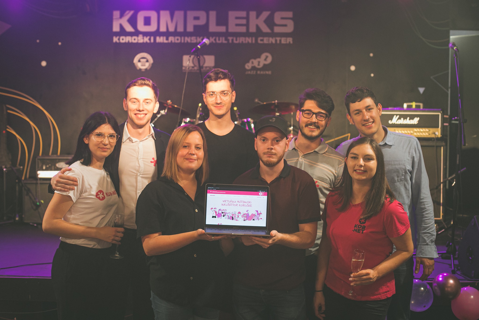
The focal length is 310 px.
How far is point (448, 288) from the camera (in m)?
2.895
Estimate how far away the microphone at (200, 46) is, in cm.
398.0
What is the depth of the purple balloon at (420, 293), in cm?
290.6
